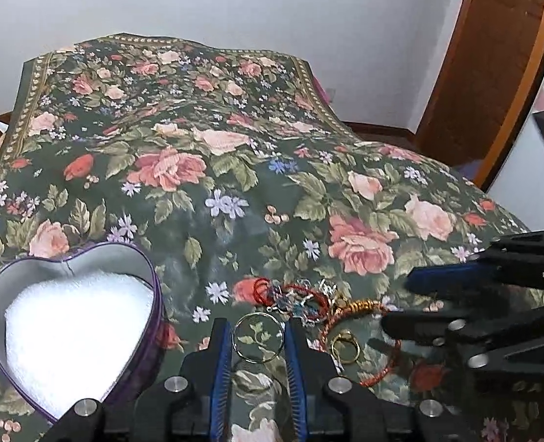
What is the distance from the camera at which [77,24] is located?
0.93 metres

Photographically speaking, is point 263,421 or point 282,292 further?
point 282,292

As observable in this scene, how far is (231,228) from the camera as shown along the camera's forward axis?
0.20 metres

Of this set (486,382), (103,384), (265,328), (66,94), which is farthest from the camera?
(66,94)

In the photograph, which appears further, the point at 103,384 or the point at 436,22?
the point at 436,22

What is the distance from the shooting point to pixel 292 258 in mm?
204

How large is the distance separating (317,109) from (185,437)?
764 mm

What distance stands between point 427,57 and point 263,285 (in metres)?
2.33

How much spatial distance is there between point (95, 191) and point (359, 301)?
201 mm

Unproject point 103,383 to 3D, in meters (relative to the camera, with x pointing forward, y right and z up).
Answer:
(0.100, -0.072, -0.068)

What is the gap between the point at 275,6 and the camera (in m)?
1.26

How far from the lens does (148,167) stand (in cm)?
21.8

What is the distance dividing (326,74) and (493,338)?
1847 mm

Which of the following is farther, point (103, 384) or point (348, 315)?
point (348, 315)

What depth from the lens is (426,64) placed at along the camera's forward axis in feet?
5.91

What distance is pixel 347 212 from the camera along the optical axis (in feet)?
0.79

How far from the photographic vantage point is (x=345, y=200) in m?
0.25

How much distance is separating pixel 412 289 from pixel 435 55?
7.651ft

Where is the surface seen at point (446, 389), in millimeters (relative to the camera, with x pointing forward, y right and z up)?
(134, 105, -95)

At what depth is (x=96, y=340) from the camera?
11.4cm

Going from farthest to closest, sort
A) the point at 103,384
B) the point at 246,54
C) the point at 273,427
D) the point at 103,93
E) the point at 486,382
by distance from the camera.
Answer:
the point at 246,54
the point at 103,93
the point at 273,427
the point at 103,384
the point at 486,382

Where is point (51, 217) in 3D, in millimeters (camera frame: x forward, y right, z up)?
(181, -164, 7)

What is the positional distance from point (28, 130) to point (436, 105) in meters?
2.31
